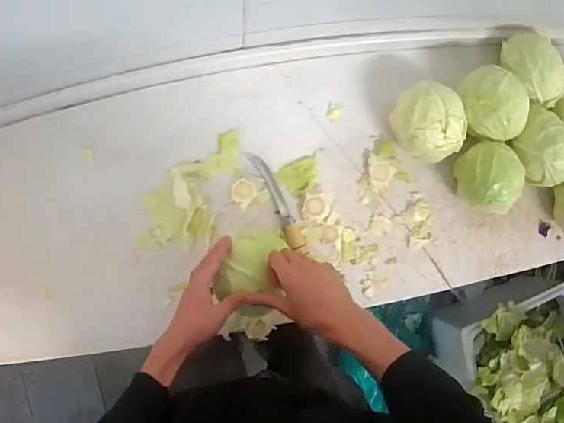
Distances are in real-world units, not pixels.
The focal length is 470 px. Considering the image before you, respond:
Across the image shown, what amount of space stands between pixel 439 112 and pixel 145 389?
0.572 m

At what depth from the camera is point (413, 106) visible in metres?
0.701

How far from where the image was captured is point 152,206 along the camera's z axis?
2.422ft

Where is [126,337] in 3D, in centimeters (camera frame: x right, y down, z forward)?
(-25.9, 21.2, 73.8)

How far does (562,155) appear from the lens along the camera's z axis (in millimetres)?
701

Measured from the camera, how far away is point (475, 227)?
0.789m

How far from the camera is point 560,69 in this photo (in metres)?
0.712

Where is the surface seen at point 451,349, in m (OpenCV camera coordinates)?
(0.537, 0.405, 1.337)

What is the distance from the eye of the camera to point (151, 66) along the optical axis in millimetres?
716

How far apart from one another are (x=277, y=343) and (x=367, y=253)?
13.07 inches

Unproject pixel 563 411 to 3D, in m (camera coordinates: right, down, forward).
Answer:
(0.775, 0.489, 0.996)

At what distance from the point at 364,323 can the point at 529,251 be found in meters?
0.465

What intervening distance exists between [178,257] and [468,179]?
49.4 cm

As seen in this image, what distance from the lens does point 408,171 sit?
0.778 meters

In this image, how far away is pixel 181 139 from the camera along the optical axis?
0.739 meters

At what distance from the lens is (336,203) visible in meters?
0.763
